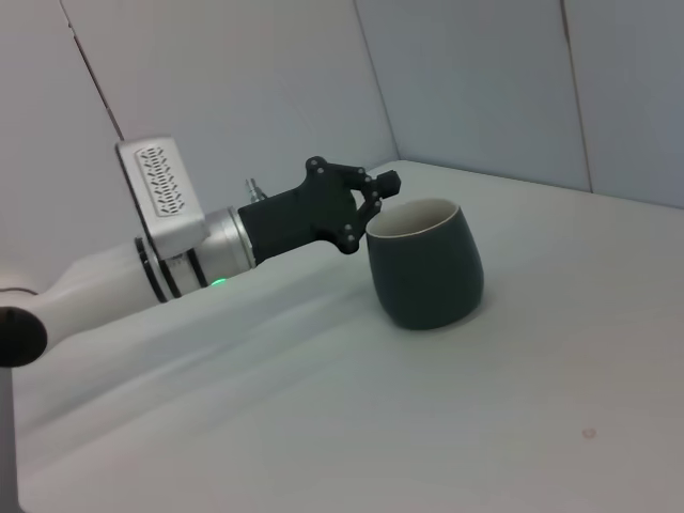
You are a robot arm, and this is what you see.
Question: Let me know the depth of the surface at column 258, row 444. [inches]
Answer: 18.2 inches from the camera.

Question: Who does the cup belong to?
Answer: Can't tell from the photo.

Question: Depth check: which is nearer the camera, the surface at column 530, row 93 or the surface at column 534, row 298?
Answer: The nearer one is the surface at column 534, row 298.

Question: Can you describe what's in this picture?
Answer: A white robot arm with a black gripper reaches toward the rim of a dark green cup standing on a plain white surface, with pale panels behind.

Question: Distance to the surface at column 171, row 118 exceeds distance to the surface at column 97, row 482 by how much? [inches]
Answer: The surface at column 171, row 118 sits 15.3 inches further back.

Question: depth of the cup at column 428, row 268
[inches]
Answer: The cup at column 428, row 268 sits about 19.9 inches away.

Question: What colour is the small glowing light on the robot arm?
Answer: The small light is green.

